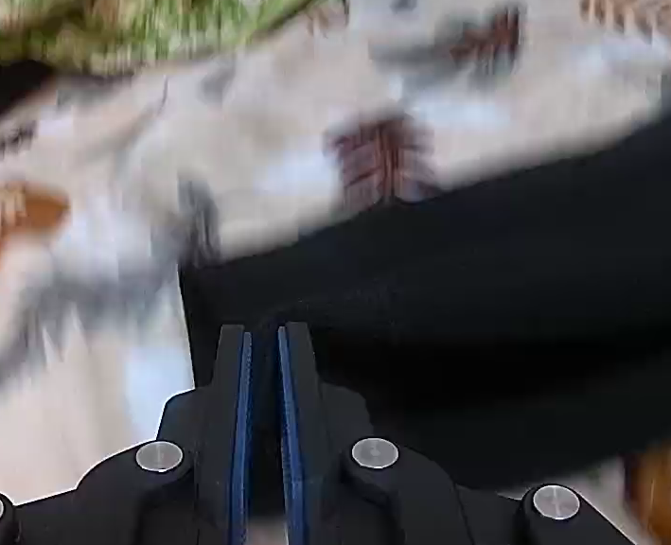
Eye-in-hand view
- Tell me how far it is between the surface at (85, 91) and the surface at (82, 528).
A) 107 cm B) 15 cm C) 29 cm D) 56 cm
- D
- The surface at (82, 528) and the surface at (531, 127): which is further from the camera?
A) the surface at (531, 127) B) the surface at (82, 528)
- A
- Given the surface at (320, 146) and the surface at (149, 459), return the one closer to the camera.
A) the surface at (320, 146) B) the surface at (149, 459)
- B
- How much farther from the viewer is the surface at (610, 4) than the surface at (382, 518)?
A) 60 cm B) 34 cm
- B
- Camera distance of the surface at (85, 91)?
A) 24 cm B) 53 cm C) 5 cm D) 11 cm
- B
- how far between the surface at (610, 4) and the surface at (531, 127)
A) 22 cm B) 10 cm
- A
